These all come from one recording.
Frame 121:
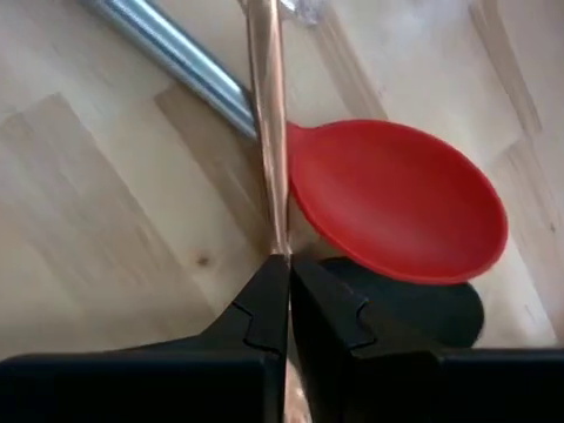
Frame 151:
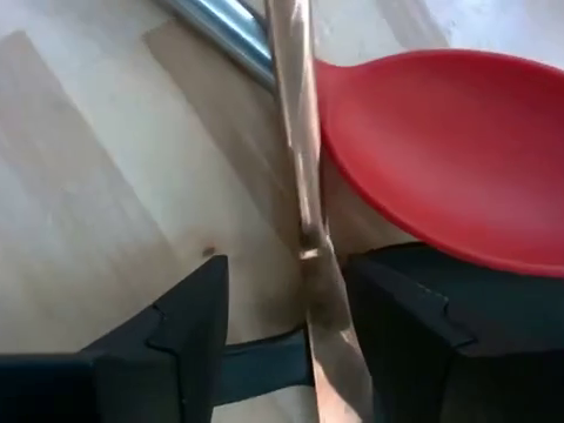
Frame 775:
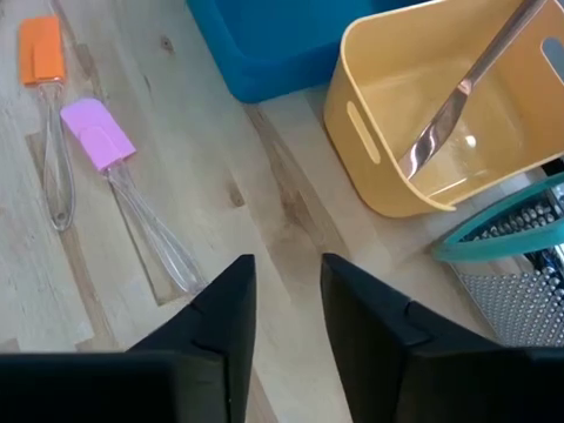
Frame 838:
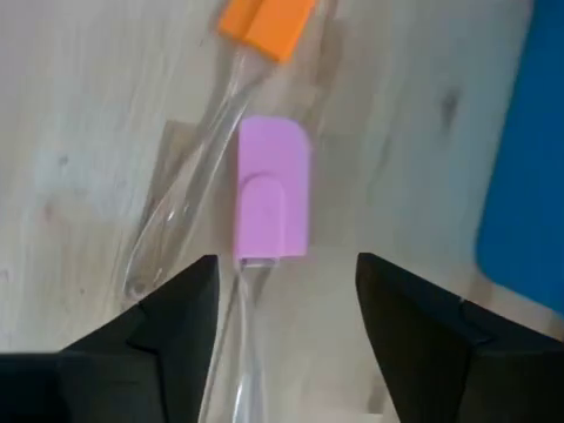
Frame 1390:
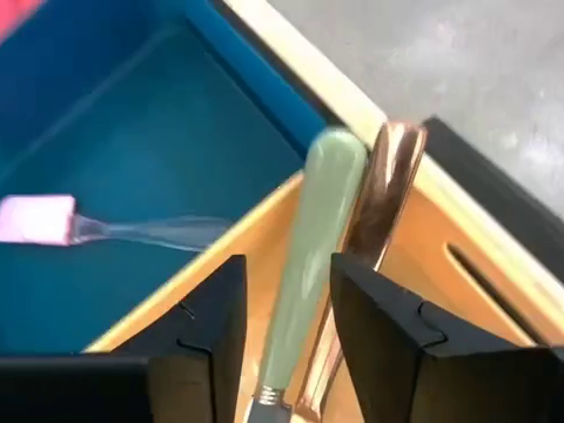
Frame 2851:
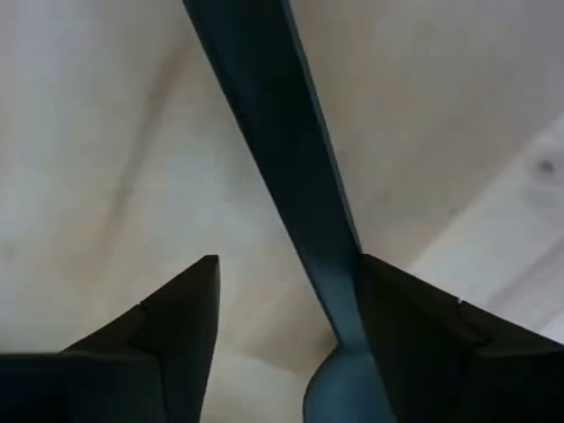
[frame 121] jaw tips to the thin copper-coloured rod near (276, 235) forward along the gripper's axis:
0.07 m
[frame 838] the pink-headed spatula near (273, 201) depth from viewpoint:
0.16 m
